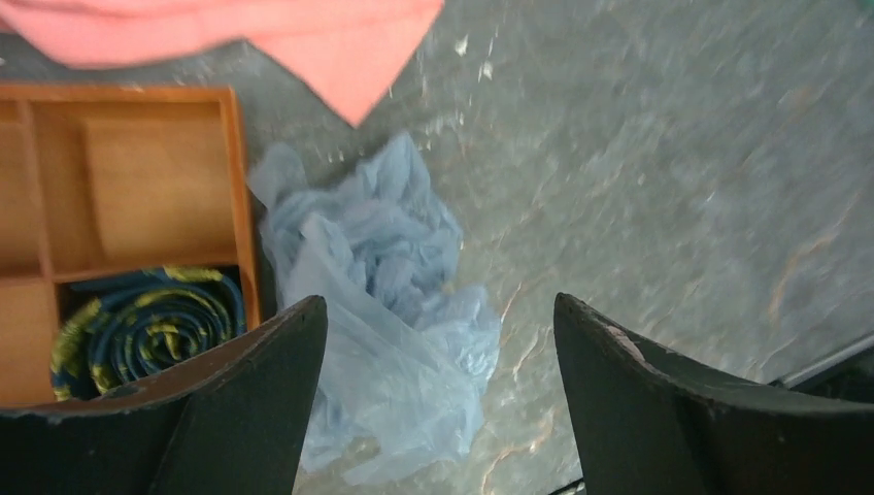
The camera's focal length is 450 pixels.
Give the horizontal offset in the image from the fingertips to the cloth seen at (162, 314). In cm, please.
The side-to-side move that centers the gripper on the cloth seen at (162, 314) is 14.0 cm to the left.
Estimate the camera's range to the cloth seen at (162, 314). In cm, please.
From the lens, the cloth seen at (162, 314) is about 22.3 cm away.
